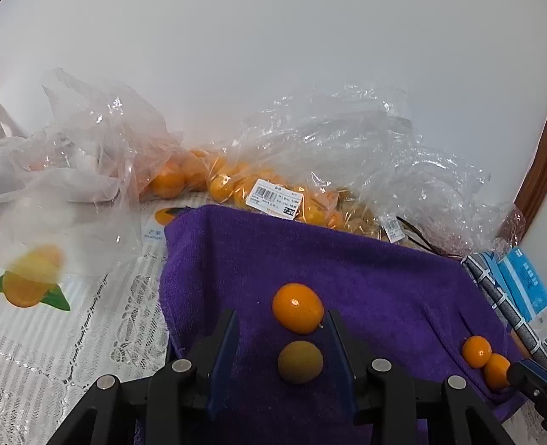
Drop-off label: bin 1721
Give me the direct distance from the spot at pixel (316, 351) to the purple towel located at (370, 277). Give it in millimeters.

138

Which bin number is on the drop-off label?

The drop-off label says bin 1721.

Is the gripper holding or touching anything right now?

Nothing, it looks empty

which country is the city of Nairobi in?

Nairobi is in Kenya.

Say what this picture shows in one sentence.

A black gripper reaches over a purple cloth-lined area holding a few small round fruits, with clear plastic bags of orange fruit behind it.

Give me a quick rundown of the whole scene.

Dark gripper fingers come in from the bottom edge over a deep purple cloth with small round fruits on it. Behind it, clear plastic bags with orange fruit and white barcode labels sit on a light patterned surface. A plain pale wall fills the background.

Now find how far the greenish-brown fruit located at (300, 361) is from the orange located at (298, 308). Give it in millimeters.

38

